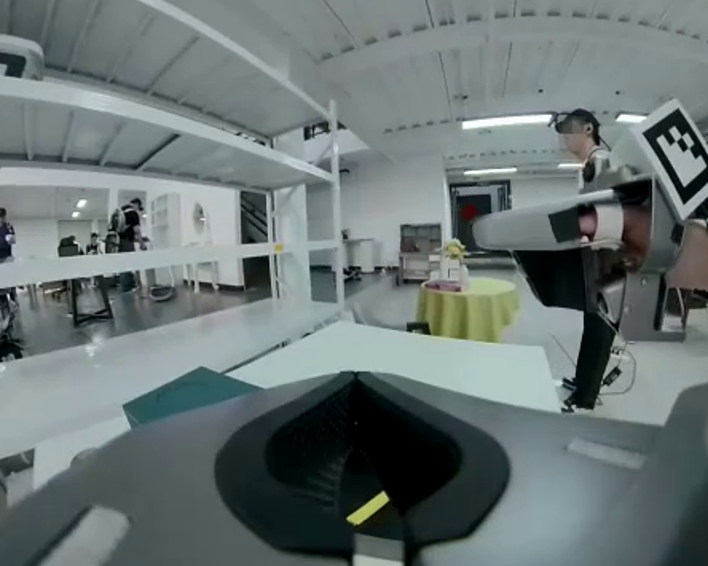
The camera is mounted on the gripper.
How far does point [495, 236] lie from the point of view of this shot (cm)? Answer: 15.7 centimeters
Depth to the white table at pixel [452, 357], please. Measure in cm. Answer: 52.5 centimeters
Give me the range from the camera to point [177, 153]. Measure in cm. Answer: 75.0 centimeters
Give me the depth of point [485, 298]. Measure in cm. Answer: 123.9 centimeters
